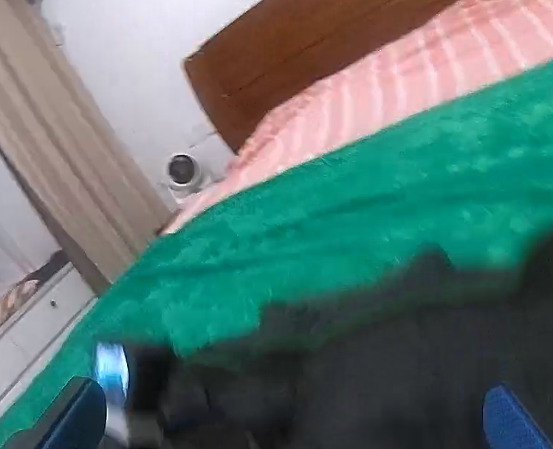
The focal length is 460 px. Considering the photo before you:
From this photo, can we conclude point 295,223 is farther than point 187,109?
No

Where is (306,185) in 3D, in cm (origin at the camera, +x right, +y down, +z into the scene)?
(6.6, -8.8, 103.2)

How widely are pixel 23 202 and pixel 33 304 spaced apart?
0.673 meters

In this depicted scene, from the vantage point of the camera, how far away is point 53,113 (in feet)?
8.216

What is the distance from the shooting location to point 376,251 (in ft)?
1.894

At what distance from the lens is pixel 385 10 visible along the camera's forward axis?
1.645 m

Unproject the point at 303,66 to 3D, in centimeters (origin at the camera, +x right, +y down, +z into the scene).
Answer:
(11.6, -69.3, 192.0)

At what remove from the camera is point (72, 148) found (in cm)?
256.6

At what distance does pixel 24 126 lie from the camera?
7.702 ft

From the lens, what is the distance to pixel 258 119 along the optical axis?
7.068 ft

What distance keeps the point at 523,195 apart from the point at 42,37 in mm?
2993

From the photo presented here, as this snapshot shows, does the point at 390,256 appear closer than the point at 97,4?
Yes

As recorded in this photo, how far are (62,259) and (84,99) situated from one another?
1.033 meters

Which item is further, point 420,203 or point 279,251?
point 279,251

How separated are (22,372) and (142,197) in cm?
134.1

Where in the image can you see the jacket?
(404,444)

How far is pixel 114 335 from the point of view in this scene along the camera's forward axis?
0.853m

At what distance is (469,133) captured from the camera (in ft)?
2.456
